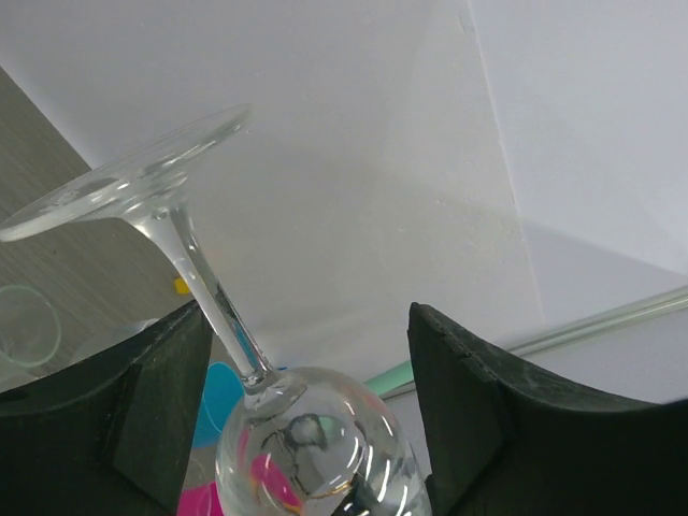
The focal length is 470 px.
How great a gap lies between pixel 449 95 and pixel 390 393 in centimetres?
70.7

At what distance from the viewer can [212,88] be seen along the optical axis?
0.644 meters

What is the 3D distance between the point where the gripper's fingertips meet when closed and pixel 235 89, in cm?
58.1

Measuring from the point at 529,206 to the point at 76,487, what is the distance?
862mm

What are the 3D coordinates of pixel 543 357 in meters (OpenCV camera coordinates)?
(0.438, 0.219, 1.047)

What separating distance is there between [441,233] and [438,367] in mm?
748

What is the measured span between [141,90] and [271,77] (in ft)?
0.602

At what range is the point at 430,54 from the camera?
0.653 metres

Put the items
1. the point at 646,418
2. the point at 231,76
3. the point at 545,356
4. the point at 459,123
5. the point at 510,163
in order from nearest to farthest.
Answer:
the point at 646,418 < the point at 231,76 < the point at 459,123 < the point at 510,163 < the point at 545,356

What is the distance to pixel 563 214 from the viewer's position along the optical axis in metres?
0.856

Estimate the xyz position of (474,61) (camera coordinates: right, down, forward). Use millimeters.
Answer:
(184, -278, 667)

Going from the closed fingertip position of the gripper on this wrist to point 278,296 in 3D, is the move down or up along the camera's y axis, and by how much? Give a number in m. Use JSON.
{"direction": "down", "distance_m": 0.056}

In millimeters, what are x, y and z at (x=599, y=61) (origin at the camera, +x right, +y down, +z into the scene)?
(367, -283, 687)

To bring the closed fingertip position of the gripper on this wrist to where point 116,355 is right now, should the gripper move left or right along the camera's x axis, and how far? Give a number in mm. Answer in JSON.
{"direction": "left", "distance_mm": 37}

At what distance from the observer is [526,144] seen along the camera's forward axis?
758 millimetres

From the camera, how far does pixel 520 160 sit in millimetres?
776

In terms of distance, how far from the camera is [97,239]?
0.630 meters

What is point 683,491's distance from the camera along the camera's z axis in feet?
0.158

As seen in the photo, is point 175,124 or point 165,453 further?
point 175,124

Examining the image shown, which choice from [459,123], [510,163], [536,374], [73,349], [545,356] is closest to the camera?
[536,374]

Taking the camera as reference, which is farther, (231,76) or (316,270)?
(316,270)

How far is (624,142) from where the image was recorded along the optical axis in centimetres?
77.7

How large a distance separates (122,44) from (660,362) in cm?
111.6

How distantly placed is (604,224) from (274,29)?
0.678m

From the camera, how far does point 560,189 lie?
2.696ft

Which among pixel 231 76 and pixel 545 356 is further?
pixel 545 356

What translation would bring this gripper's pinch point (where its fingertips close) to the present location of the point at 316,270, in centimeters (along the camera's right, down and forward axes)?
(-4.1, 0.5, 72.5)
